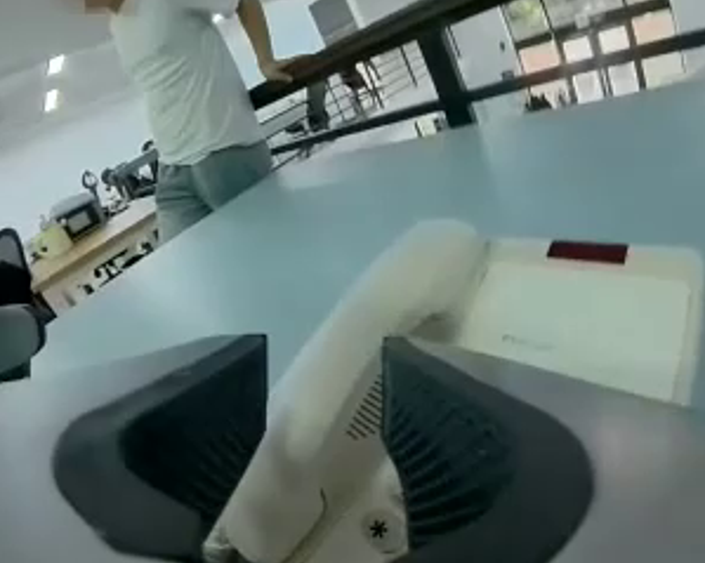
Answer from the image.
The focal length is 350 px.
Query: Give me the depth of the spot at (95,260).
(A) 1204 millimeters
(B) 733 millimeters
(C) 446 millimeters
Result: A
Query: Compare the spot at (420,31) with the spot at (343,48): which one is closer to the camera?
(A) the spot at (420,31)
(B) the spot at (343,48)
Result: A
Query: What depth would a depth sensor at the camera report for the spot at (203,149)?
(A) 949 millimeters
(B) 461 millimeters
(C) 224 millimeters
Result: A
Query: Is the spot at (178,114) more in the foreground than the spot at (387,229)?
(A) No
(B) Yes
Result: A
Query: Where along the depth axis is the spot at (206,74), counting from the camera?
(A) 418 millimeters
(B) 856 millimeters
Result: B
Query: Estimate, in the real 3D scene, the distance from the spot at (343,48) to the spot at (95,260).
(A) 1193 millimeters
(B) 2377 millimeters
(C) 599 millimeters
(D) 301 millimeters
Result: A
